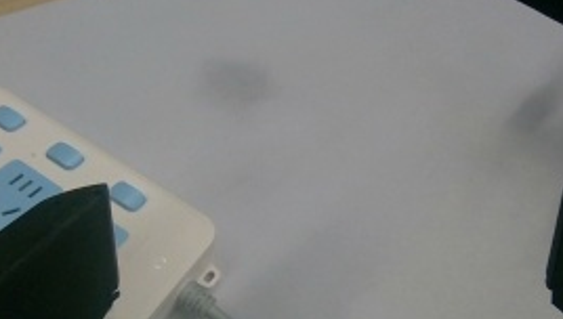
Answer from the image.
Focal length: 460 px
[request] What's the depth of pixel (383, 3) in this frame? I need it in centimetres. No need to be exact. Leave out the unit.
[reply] 47
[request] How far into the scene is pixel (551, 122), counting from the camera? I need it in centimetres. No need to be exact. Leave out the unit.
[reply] 40
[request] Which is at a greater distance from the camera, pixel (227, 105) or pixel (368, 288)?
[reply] pixel (227, 105)
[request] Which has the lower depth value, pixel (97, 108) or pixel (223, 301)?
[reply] pixel (223, 301)
